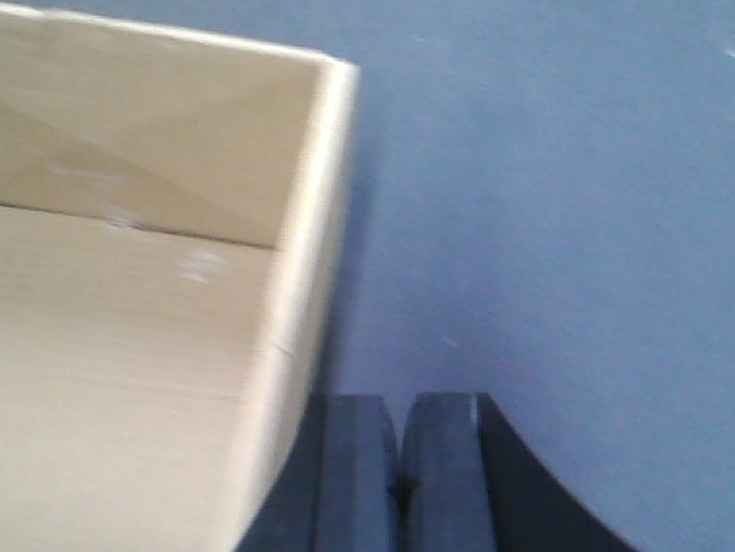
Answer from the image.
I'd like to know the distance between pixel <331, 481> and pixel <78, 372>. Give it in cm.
About 37.1cm apart.
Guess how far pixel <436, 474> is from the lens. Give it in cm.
Roughly 9.3cm.
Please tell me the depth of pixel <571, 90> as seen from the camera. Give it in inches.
Roughly 23.4in from the viewpoint.
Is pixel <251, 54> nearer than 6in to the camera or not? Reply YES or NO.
NO
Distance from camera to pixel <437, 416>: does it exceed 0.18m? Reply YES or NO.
NO
